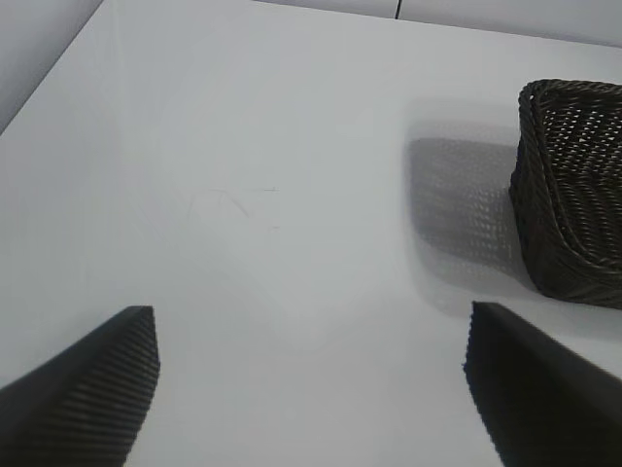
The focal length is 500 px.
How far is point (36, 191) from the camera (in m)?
0.429
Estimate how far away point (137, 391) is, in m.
0.108
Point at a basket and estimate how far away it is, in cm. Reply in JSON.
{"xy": [573, 195], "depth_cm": 47.9}
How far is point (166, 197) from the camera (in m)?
0.440
